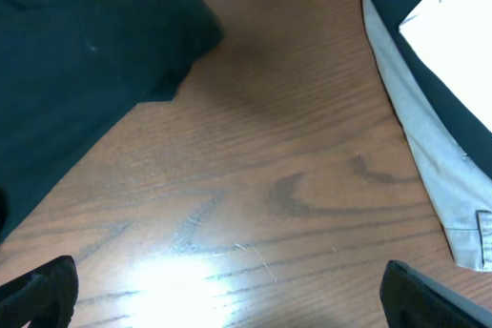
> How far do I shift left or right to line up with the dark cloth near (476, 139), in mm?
right 199
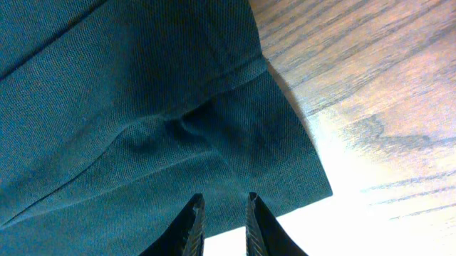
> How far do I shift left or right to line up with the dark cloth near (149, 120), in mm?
left 38
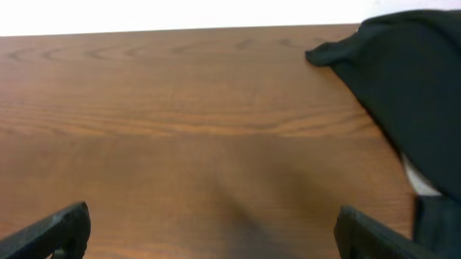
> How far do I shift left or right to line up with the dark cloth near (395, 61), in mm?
right 265
